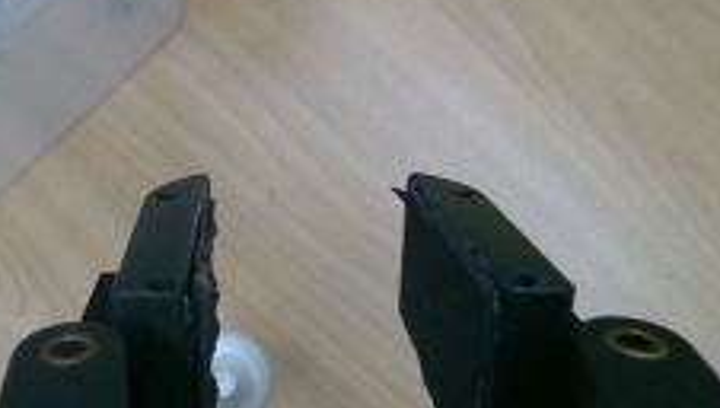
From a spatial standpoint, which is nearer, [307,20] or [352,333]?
[352,333]

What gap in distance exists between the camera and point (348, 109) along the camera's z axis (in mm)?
296

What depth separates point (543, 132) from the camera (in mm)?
310

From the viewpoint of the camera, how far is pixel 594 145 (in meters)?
0.313

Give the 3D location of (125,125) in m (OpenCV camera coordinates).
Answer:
(-0.097, -0.032, 0.276)

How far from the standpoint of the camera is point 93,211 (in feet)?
0.873

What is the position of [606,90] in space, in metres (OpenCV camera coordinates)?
(0.105, -0.050, 0.320)

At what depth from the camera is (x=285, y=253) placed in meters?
0.277

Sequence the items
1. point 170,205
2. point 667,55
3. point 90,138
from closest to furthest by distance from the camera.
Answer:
1. point 170,205
2. point 90,138
3. point 667,55

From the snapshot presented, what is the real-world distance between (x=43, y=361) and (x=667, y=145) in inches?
12.00

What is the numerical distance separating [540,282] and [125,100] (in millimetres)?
238

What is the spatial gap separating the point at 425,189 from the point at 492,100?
0.216 meters

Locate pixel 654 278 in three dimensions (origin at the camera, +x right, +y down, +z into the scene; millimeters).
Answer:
(118, 30, 304)

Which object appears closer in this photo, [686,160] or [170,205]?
[170,205]

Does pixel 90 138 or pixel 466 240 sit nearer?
pixel 466 240

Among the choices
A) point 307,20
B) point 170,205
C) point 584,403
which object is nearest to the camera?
point 584,403

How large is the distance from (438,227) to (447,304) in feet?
0.034

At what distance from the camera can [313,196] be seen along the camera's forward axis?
0.934 ft

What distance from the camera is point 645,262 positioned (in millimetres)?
305

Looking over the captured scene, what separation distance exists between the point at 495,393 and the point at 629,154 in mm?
260

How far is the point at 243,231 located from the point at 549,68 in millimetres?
152

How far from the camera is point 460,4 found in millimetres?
317

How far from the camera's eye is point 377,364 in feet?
0.902
